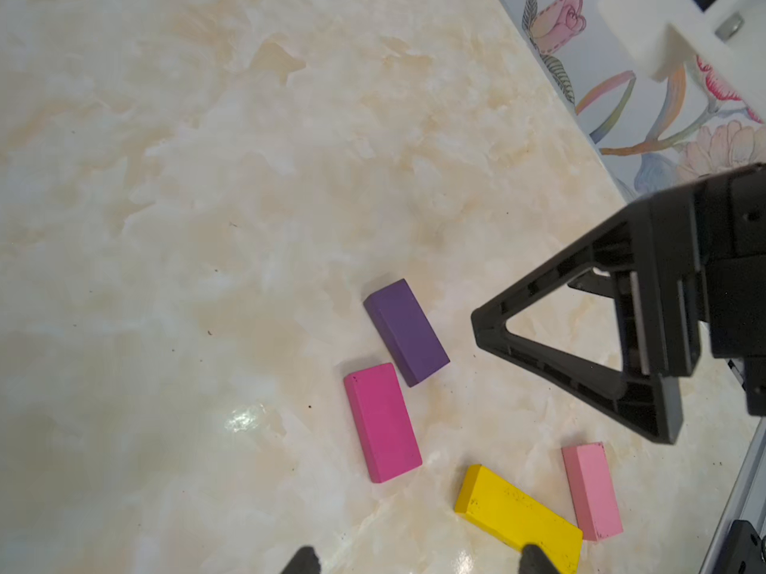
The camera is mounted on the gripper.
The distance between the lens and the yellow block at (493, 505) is 0.247 m.
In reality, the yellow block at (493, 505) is 0.032 m wide.
